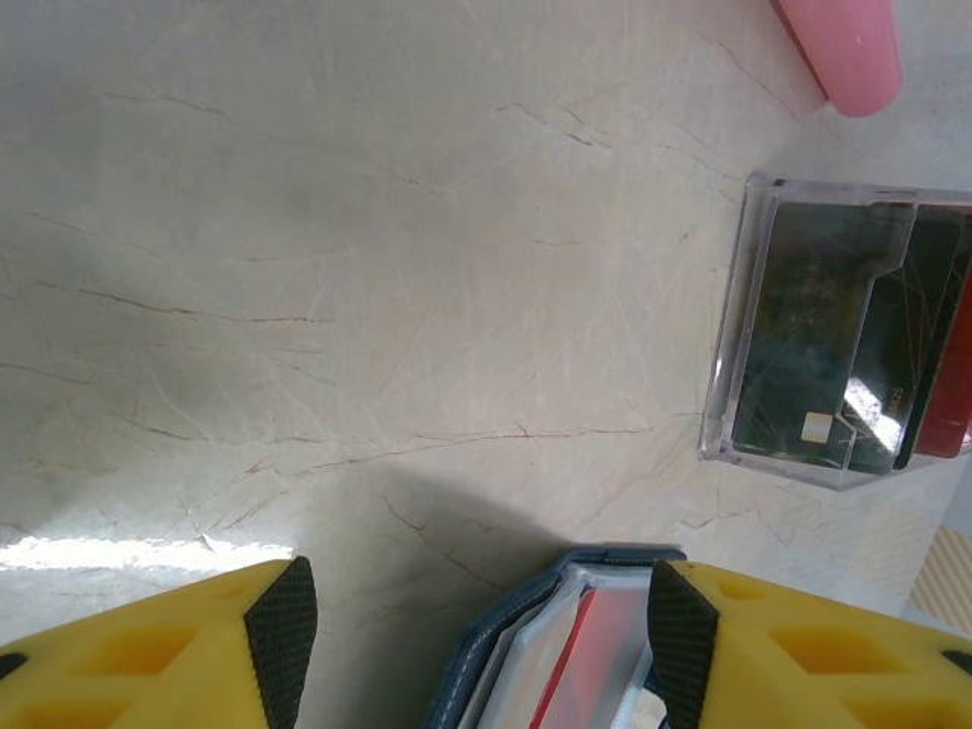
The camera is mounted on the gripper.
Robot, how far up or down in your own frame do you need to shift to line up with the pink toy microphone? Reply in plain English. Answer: Shift 0.083 m up to line up.
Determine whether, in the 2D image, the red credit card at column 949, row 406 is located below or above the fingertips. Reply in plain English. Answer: In the 2D image, the red credit card at column 949, row 406 is above the fingertips.
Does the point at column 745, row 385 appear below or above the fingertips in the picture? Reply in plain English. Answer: In the picture, the point at column 745, row 385 is above the fingertips.
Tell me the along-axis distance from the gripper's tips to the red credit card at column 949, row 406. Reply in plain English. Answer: About 0.085 m along the axis.
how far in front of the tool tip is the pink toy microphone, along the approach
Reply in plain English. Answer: 0.134 m more.
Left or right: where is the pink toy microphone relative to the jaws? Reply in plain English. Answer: That's right.
